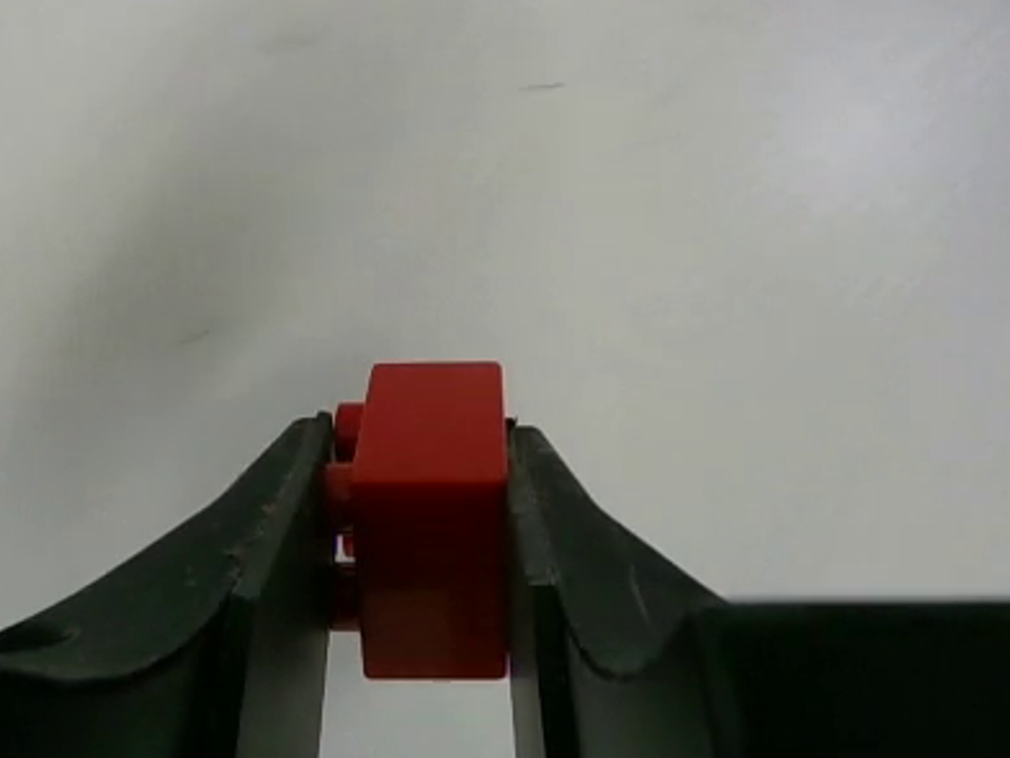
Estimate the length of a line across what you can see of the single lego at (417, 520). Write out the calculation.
Physical size ≈ 4.2 cm
Edges: (414, 365), (421, 679)
Size in pixels = √((421 - 414)² + (679 - 365)²) = 314 px
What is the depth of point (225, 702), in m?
0.074
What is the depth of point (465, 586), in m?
0.125
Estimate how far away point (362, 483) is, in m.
0.120
